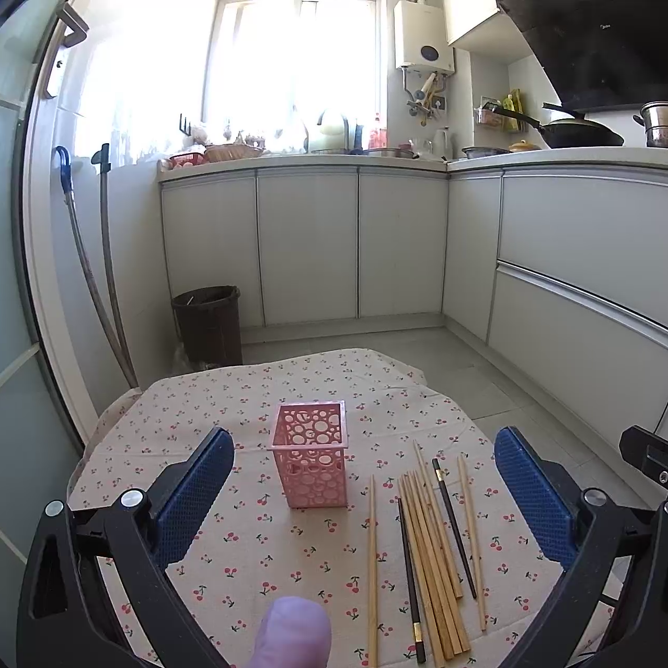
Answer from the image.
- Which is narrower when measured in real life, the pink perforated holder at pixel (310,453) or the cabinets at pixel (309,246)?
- the pink perforated holder
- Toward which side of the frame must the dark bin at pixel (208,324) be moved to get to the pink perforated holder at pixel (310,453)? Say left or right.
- right
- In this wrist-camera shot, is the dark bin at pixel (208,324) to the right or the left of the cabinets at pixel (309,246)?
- left
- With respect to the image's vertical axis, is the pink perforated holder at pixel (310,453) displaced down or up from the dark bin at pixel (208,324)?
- down
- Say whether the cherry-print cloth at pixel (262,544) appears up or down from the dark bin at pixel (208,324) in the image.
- down
